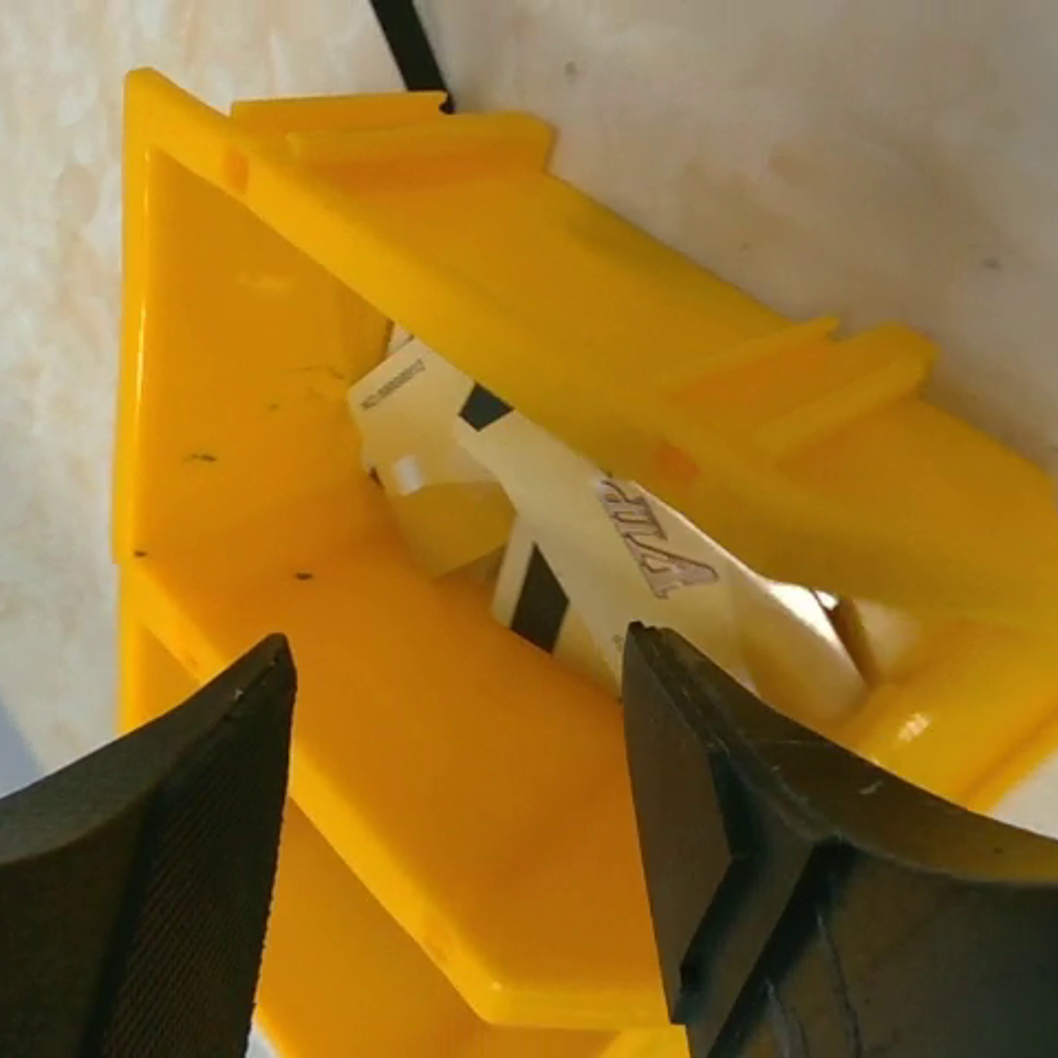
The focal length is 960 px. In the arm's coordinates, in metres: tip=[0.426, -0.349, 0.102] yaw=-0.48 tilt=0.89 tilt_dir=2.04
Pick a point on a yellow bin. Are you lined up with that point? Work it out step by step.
Yellow bin: pixel (349, 214)
Where the gripper would land if lowered vertically: (695, 540)
Offset right in the image ≈ -0.024 m
Offset up in the image ≈ 0.063 m
Image right, in the arm's axes = (cos(yaw), sin(yaw)) = (cos(-0.48), sin(-0.48)) = (0.887, -0.462)
Image up, in the arm's axes = (-sin(yaw), cos(yaw)) = (0.462, 0.887)
Move = offset right * image right + offset up * image up = -0.024 * (0.887, -0.462) + 0.063 * (0.462, 0.887) = (0.008, 0.067) m
New position = tip + move = (0.426, -0.349) + (0.008, 0.067) = (0.434, -0.282) m
Distance to move = sqrt(0.008^2 + 0.067^2) = 0.067 m
Lined up (within 0.02 m)? 0.067 >= 0.02, so no
